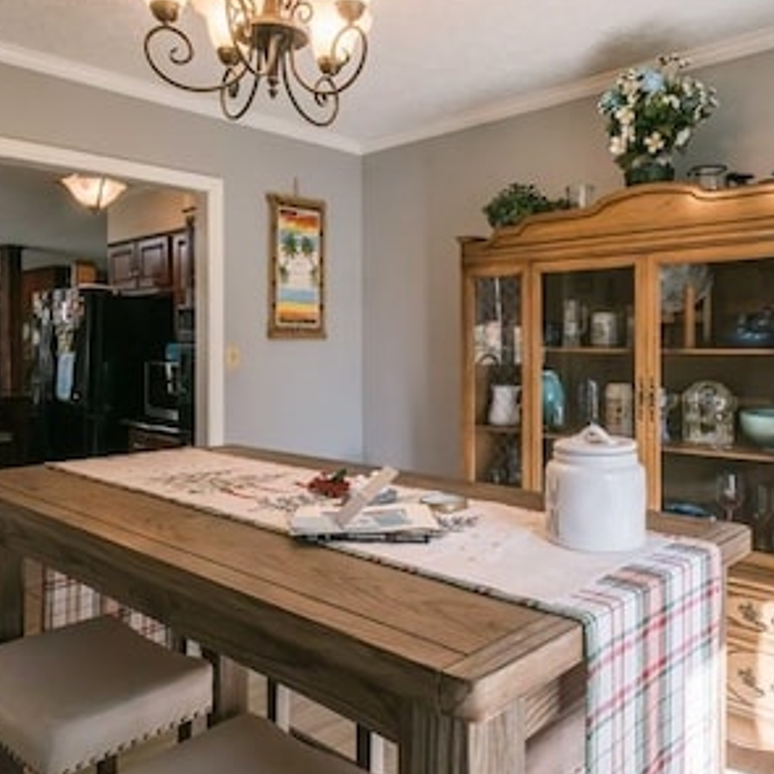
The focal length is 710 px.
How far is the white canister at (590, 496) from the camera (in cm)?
112.9
